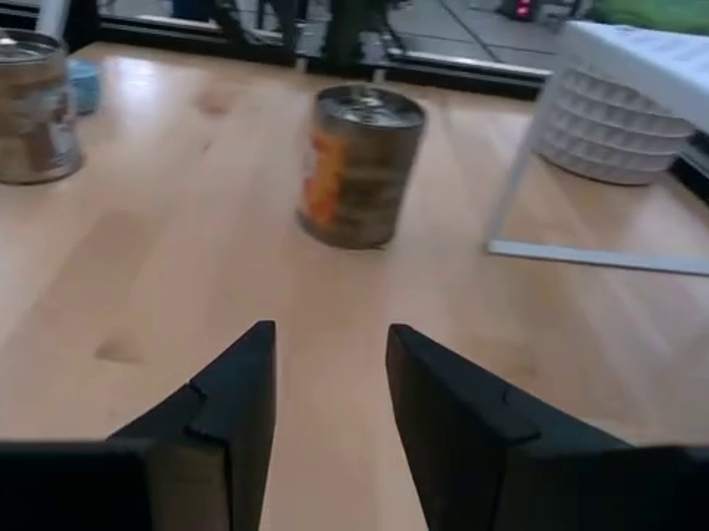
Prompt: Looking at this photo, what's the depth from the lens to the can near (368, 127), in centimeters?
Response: 28.6cm

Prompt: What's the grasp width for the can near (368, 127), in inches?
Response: 2.6in

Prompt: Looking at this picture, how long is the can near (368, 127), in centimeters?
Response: 11.0cm

